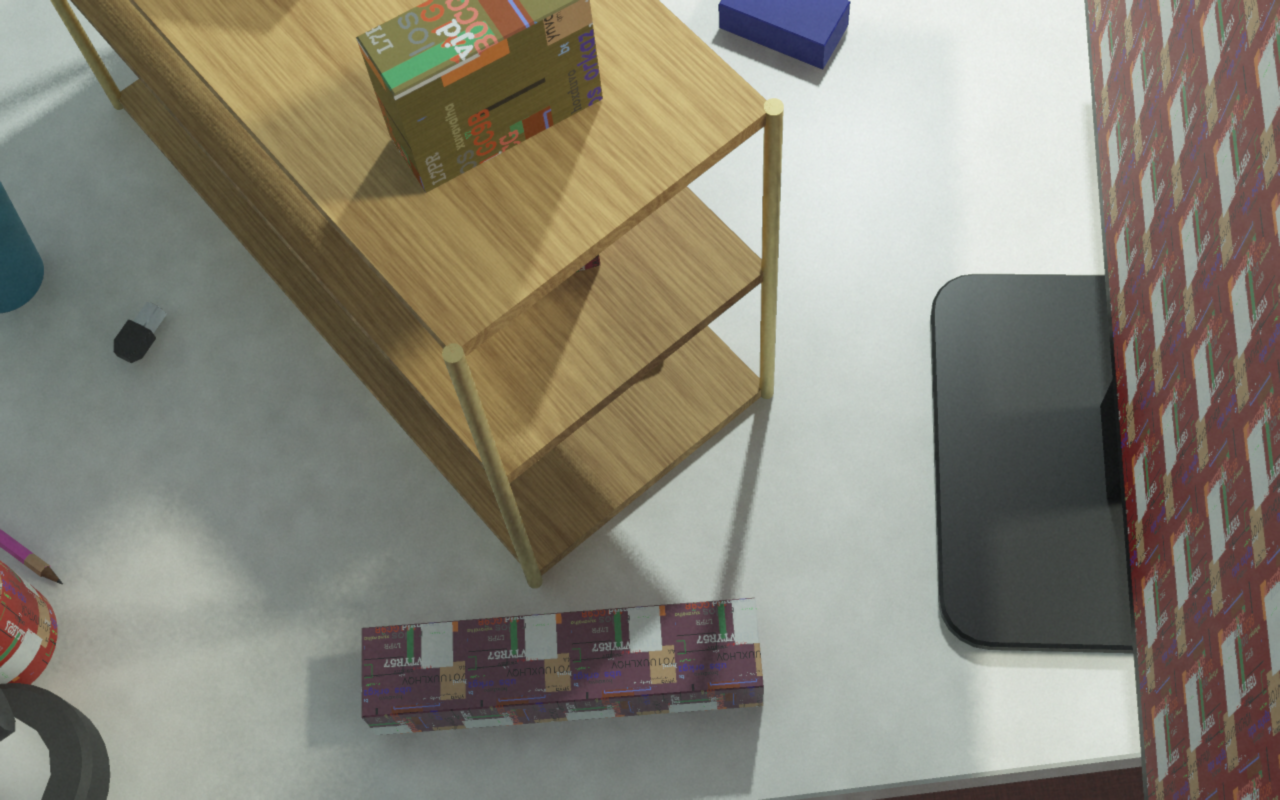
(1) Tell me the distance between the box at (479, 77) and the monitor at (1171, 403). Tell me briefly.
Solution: They're about 327 mm apart.
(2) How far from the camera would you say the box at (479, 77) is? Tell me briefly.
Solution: Roughly 663 mm from the viewpoint.
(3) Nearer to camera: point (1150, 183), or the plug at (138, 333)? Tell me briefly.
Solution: Should be point (1150, 183).
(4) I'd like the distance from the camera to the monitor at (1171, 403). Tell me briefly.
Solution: Somewhere near 747 mm.
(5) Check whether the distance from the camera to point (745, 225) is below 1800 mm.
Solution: yes
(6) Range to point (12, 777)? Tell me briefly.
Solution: About 838 mm from the camera.
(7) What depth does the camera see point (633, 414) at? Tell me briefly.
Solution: Roughly 968 mm.
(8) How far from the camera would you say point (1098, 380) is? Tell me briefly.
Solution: The depth is 960 mm.
